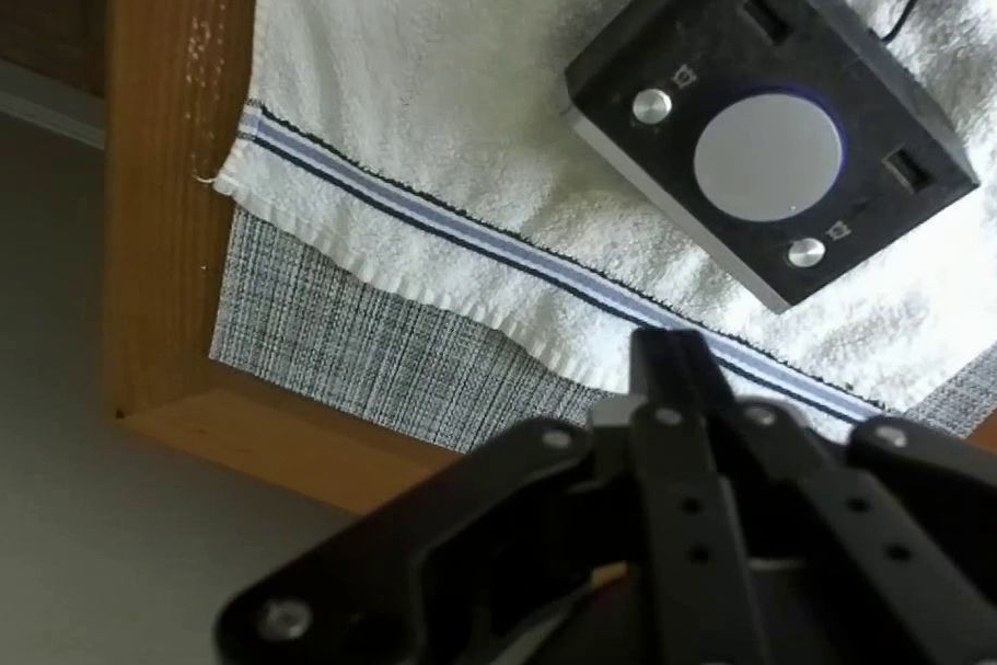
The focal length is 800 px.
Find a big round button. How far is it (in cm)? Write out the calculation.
Pixel: (769, 156)
Edge pixels: (693, 157), (843, 157)
Span in pixels = 843 - 693 = 150 px
Real span ≈ 4.0 cm
Depth = focal length · real span / span in pixels = 800 · 4.0 / 150 = 21.3 cm
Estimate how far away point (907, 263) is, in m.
0.302
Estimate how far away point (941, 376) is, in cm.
33.3
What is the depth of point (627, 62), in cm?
21.4
